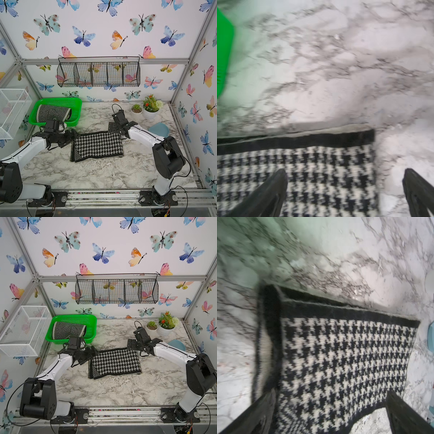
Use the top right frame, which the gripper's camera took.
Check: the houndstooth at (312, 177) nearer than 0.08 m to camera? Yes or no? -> No
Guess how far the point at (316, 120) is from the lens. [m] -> Approximately 0.225 m
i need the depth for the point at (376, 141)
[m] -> Approximately 0.184 m
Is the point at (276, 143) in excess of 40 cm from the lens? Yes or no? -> No
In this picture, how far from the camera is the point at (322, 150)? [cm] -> Approximately 18.2 cm
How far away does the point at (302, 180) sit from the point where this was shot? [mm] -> Approximately 189 mm
